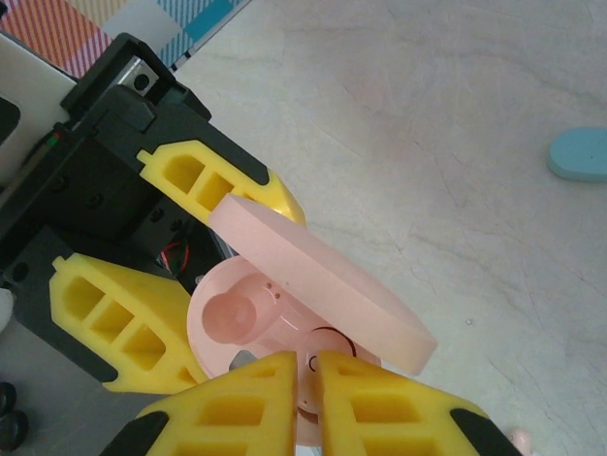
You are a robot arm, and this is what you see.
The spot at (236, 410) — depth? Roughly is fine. 7 centimetres.
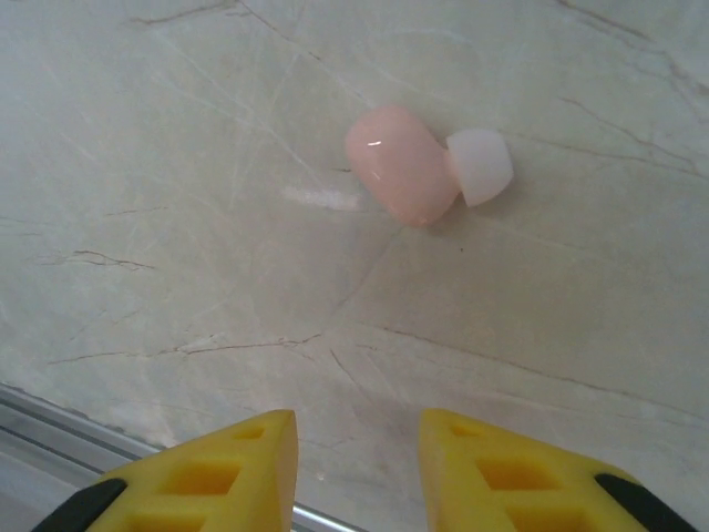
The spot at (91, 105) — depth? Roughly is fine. 10 centimetres.
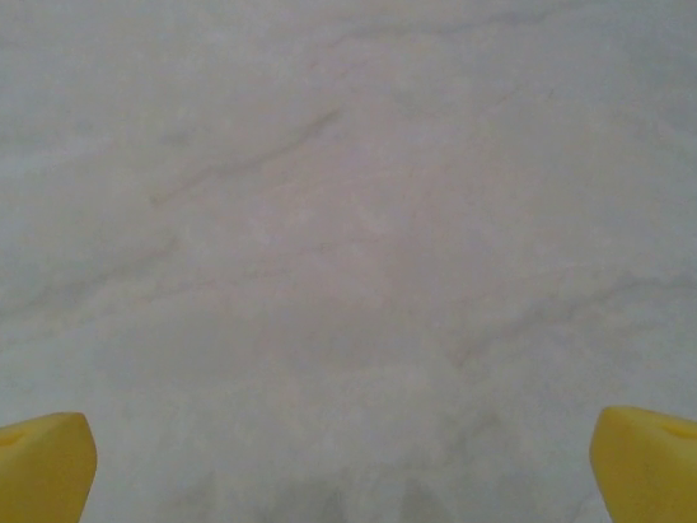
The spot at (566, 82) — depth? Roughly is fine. 26 centimetres.
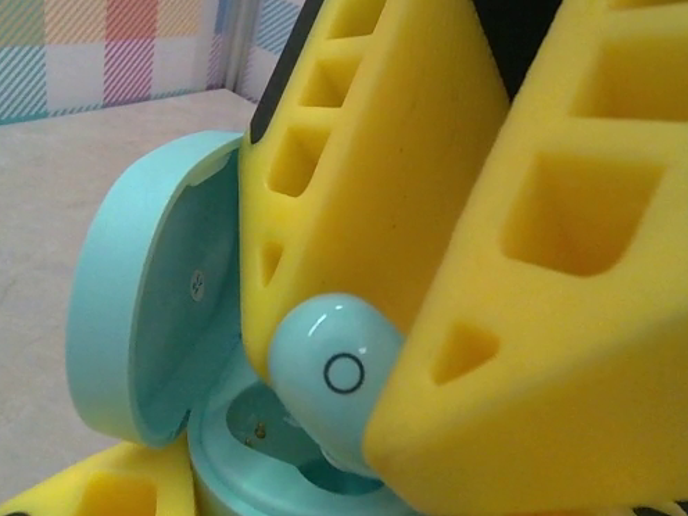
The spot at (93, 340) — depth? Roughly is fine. 7 centimetres.
